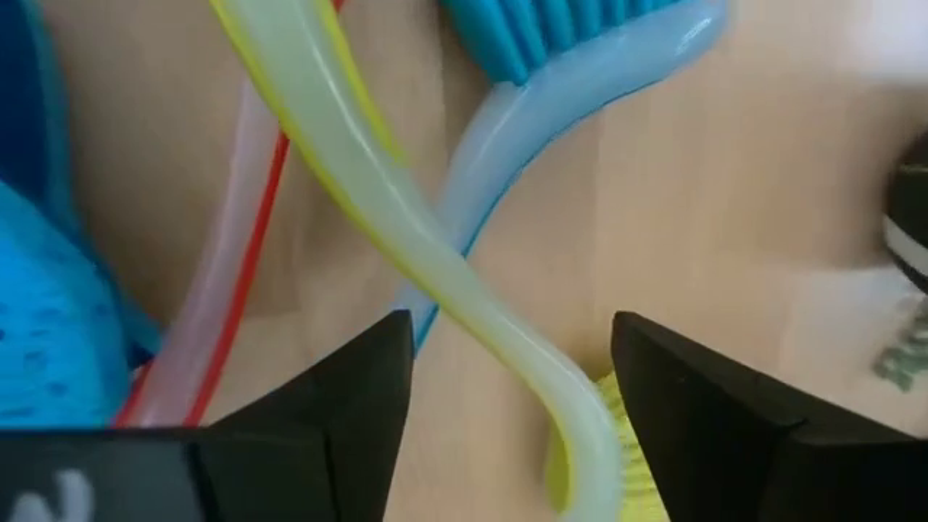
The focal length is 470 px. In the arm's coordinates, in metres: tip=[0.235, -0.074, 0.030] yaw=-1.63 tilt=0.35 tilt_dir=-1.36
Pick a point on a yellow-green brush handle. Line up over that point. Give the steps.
Yellow-green brush handle: pixel (434, 276)
Spot straight below the gripper: (480, 312)
Error right in the image ≈ -0.013 m
Error up in the image ≈ 0.011 m
Image right, in the arm's axes = (cos(yaw), sin(yaw)) = (cos(-1.63), sin(-1.63)) = (-0.059, -0.998)
Image up, in the arm's axes = (-sin(yaw), cos(yaw)) = (0.998, -0.059)
Move = error right × image right + error up × image up = -0.013 × (-0.059, -0.998) + 0.011 × (0.998, -0.059) = (0.012, 0.012) m
Goal = tip + move = (0.235, -0.074) + (0.012, 0.012) = (0.247, -0.062) m
Distance to move = √(0.012² + 0.012²) = 0.017 m
Lined up to begin with (within 0.02 m)? 0.017 < 0.02, so yes
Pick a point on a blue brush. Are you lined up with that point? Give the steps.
Blue brush: pixel (582, 58)
Spot straight below the gripper: (480, 312)
Error right in the image ≈ 0.022 m
Error up in the image ≈ 0.062 m
Image right, in the arm's axes = (cos(yaw), sin(yaw)) = (cos(-1.63), sin(-1.63)) = (-0.059, -0.998)
Image up, in the arm's axes = (-sin(yaw), cos(yaw)) = (0.998, -0.059)
Move = error right × image right + error up × image up = 0.022 × (-0.059, -0.998) + 0.062 × (0.998, -0.059) = (0.061, -0.026) m
Goal = tip + move = (0.235, -0.074) + (0.061, -0.026) = (0.296, -0.100) m
Distance to move = √(0.061² + (-0.026)²) = 0.066 m
Lined up (within 0.02 m)? 0.066 ≥ 0.02, so no
